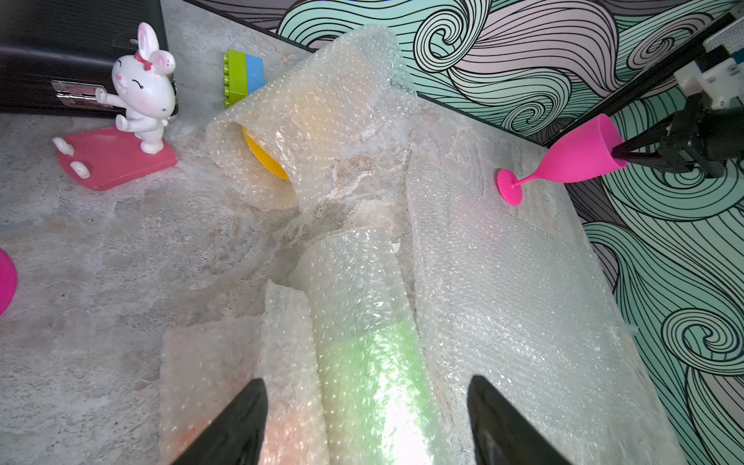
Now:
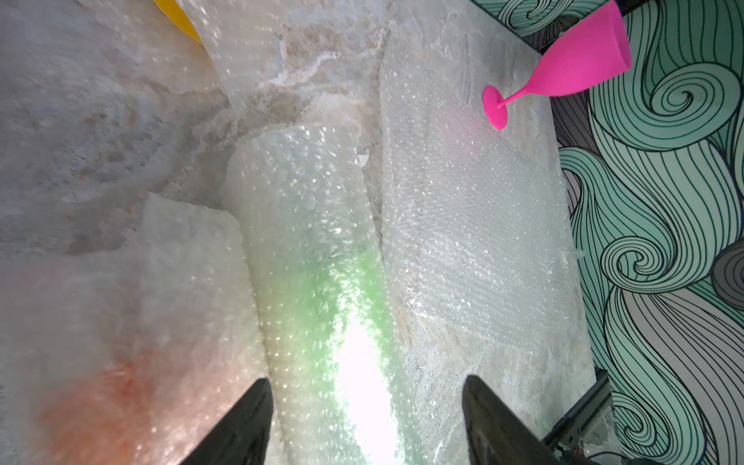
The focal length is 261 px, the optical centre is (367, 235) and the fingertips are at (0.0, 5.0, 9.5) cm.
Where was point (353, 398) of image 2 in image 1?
[398, 455]
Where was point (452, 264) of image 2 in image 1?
[486, 338]
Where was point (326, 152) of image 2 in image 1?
[370, 246]
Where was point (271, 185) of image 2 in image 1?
[332, 271]
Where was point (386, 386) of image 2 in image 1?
[426, 446]
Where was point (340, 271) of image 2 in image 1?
[383, 336]
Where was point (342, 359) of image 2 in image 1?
[387, 415]
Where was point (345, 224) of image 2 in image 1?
[385, 298]
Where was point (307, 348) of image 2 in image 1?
[357, 404]
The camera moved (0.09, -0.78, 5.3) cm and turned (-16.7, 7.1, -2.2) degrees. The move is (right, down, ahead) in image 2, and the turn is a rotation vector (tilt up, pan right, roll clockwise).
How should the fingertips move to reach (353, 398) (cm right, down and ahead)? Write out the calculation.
In image 1: (398, 455)
Lens distortion: small
Corrected for the turn = (398, 455) rotated by (16.7, -7.1, 2.2) degrees = (357, 348)
Disparity in y = 348 − 398 = -50 px
Pixels from centre = 348 − 235 = 113 px
Depth = (focal length × move down − pixels from centre × move ahead) ÷ disparity = (261 × (-0.78) − 113 × 5.3) ÷ (-50) = (-203.58 − 598.9) ÷ (-50) = -802.48 ÷ (-50) = 16.0 cm
Right of the camera ≈ -0.9 cm
Down from the camera ≈ 9.3 cm
From the fingertips = (right, down, depth) − fingertips = (-0.9, 9.3, 16.0) − (0.0, 5.0, 9.5) = (-0.9, 4.3, 6.5) cm
Would the fingertips close on that exact spot? no
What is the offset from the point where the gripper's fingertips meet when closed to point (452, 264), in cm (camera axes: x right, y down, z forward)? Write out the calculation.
In image 1: (486, 338)
Lens distortion: small, but non-square pixels can throw off triangulation
Estimated depth ≈ 34.1 cm
Right of the camera ≈ 11.1 cm
Down from the camera ≈ 3.5 cm
From the fingertips = (right, down, depth) − fingertips = (11.1, 3.5, 34.1) − (0.0, 5.0, 9.5) = (11.1, -1.5, 24.6) cm
Would the fingertips close on that exact spot? no
